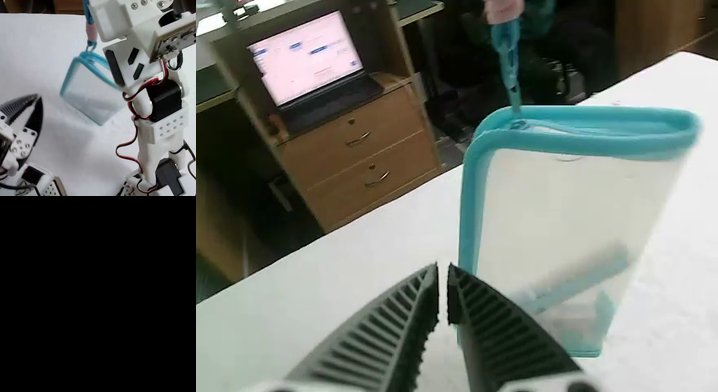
How far away does the wooden drawer cabinet at (362, 165) sit from the point where this was shot?
A. 238 cm B. 133 cm
=> B. 133 cm
which one closer to camera, the spot at pixel (620, 97) or the spot at pixel (661, 283)?
A. the spot at pixel (620, 97) B. the spot at pixel (661, 283)
=> B. the spot at pixel (661, 283)
How far is the spot at pixel (640, 21) from me, looking through this camera?
A. 90 cm B. 47 cm C. 25 cm D. 171 cm
=> D. 171 cm
Does the spot at pixel (362, 154) lie beyond 300 cm of the camera?
A. Yes B. No
=> B. No
What is the distance between the wooden drawer cabinet at (362, 165) and the spot at pixel (349, 78), measured point to point?
A. 79 cm B. 51 cm C. 122 cm D. 33 cm
=> D. 33 cm
How far is the spot at pixel (213, 261) away from the spot at pixel (362, 154)?
A. 112 cm B. 56 cm
=> B. 56 cm
What distance is the spot at pixel (213, 261) from the camera at?
A. 64 cm B. 108 cm
=> B. 108 cm
Quick check: how far is the spot at pixel (640, 21) from the spot at pixel (214, 183)?
A. 324 cm B. 194 cm
=> B. 194 cm
